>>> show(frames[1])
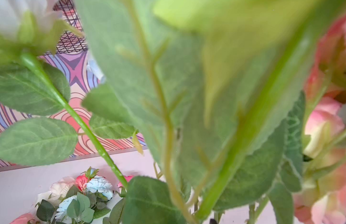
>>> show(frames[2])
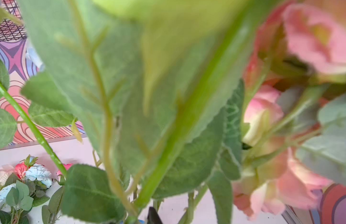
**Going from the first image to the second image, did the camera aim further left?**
No.

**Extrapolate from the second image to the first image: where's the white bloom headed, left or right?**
Right.

